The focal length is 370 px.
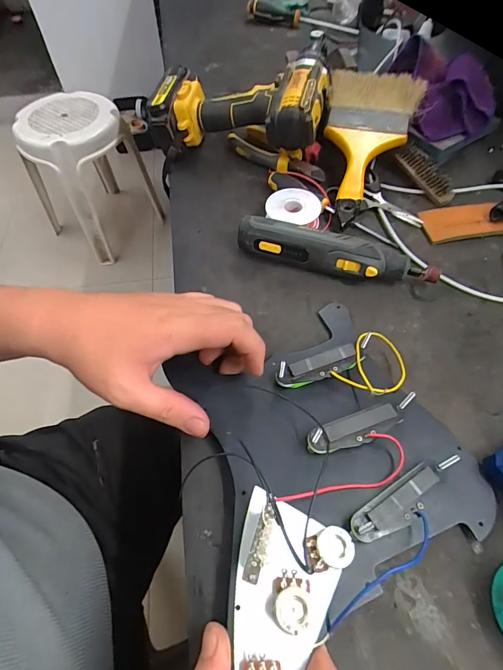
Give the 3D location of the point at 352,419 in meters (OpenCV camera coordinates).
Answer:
(0.076, 0.064, 0.279)

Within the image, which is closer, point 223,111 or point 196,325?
point 196,325

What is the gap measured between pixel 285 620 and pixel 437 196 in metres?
0.46

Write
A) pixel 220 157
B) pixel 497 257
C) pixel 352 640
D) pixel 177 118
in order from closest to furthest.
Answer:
pixel 352 640, pixel 497 257, pixel 177 118, pixel 220 157

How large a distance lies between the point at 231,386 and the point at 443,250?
286 millimetres

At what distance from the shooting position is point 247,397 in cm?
29.8

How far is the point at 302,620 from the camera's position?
0.21 metres

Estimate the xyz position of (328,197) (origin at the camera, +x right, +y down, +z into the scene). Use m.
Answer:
(0.095, -0.169, 0.456)

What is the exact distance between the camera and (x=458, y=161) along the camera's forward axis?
1.645 ft

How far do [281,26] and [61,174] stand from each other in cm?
77.4

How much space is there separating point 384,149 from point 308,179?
0.328 feet

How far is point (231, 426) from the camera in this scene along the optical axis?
0.952 ft

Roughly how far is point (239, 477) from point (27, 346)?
18.6 centimetres

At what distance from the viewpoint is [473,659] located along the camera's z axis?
0.23 m

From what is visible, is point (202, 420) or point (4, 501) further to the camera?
point (4, 501)

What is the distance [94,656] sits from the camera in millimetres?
304

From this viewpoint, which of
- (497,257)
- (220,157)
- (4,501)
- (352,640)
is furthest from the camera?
(220,157)

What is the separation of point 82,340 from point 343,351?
0.680 feet

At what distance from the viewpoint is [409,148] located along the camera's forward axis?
1.522 feet

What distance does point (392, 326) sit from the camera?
1.166 feet

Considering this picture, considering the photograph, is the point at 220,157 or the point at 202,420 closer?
the point at 202,420

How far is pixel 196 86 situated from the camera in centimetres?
47.8

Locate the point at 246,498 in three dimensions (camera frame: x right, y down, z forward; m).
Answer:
(-0.004, 0.116, 0.263)
